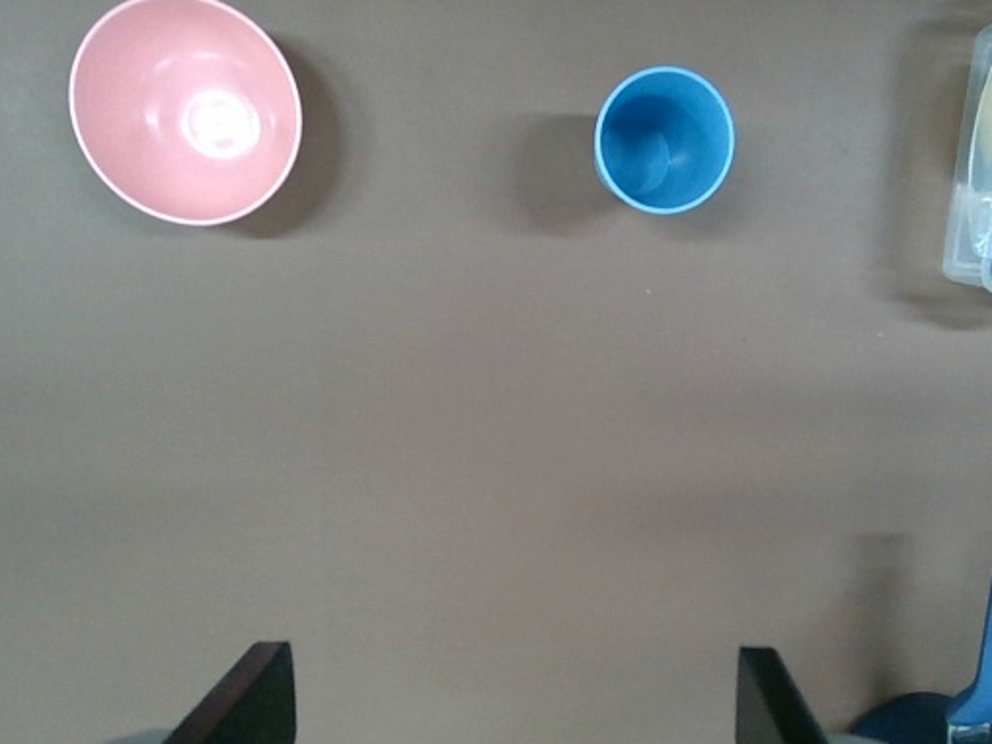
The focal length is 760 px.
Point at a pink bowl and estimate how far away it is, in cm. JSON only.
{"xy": [186, 102], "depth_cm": 49.2}
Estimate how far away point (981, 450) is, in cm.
61.8
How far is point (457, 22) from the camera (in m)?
0.509
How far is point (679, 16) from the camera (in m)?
0.523
